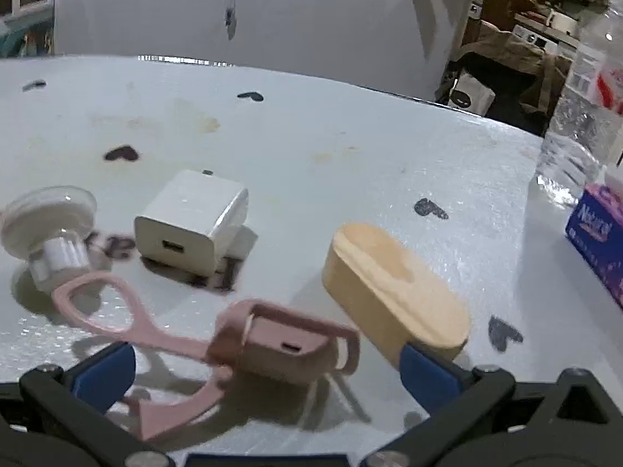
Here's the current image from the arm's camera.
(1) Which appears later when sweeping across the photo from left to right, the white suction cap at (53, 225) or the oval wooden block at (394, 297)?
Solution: the oval wooden block
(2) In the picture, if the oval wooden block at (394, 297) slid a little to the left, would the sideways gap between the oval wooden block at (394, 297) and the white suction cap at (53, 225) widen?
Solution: no
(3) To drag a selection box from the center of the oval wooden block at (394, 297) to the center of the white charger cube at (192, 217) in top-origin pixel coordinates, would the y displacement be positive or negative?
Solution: negative
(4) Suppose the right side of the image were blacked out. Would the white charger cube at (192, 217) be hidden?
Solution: no
